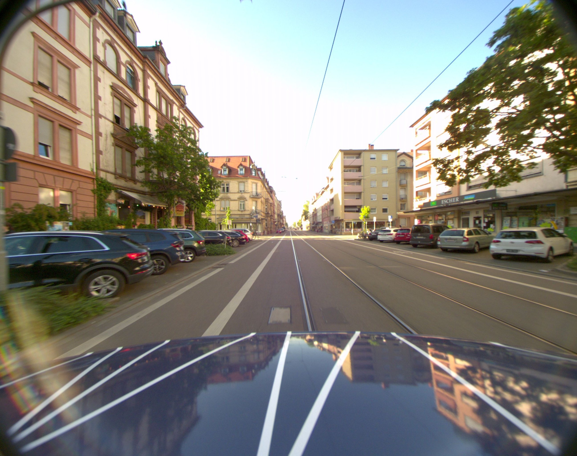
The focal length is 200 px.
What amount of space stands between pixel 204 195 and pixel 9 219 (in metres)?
11.2

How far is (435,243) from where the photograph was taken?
1436 centimetres

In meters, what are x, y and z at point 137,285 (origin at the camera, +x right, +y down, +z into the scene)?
(-3.70, 1.34, 4.91)

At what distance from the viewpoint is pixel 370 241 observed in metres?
24.1

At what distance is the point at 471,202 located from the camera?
19.5 metres

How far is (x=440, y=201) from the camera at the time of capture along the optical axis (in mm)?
20863

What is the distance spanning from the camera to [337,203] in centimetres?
4537

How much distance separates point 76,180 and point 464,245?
22.7 metres

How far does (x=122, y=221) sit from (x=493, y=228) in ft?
99.5

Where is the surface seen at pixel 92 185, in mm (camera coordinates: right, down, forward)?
(-12411, -2849, 12786)

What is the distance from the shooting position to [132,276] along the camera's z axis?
487 cm

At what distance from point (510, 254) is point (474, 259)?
1.67 meters

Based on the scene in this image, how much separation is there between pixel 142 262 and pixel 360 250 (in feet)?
41.3

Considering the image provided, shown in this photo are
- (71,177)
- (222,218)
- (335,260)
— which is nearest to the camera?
(335,260)

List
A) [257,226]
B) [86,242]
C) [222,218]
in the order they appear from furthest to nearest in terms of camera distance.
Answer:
[257,226] > [222,218] > [86,242]

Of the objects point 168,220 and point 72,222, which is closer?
point 72,222

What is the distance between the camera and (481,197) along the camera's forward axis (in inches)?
643

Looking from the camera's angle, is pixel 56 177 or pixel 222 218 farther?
pixel 222 218

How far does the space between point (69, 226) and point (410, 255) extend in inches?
730

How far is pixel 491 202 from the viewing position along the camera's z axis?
1555cm

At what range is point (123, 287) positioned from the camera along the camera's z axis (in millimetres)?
4926

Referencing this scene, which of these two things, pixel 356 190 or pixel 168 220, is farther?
pixel 356 190

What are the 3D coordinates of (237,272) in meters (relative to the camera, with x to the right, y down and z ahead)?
(-2.09, 1.69, 8.16)
